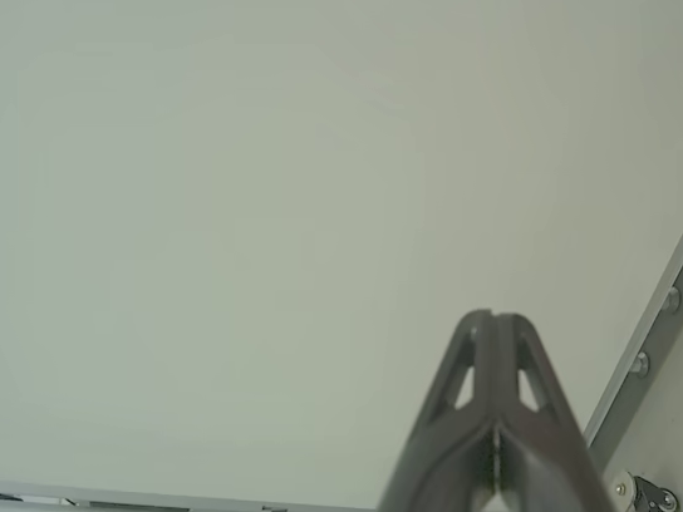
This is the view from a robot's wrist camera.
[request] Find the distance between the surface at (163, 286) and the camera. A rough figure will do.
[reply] 0.73 m from the camera.
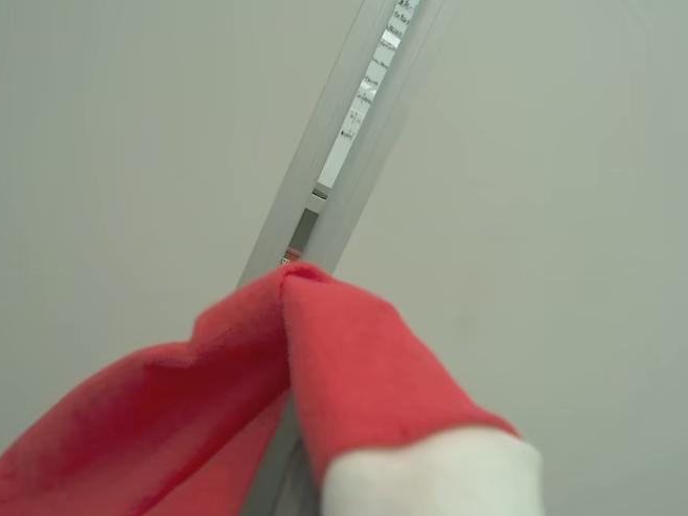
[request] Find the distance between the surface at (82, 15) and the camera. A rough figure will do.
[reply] 0.40 m from the camera.
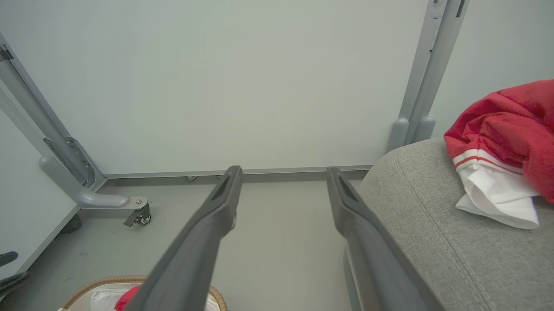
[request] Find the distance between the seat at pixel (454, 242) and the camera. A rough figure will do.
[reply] 0.19 m from the camera.
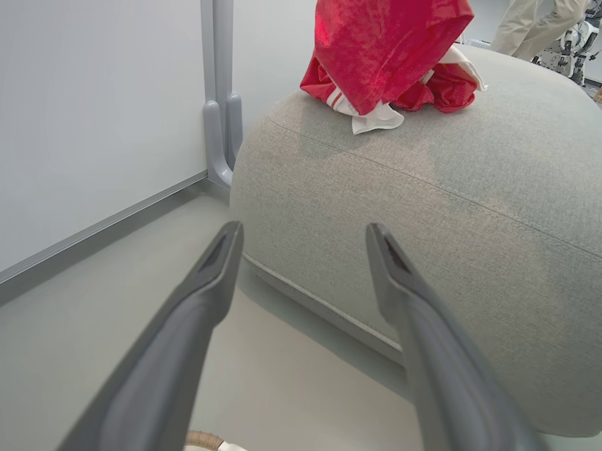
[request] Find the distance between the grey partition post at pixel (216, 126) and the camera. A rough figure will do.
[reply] 0.66 m from the camera.
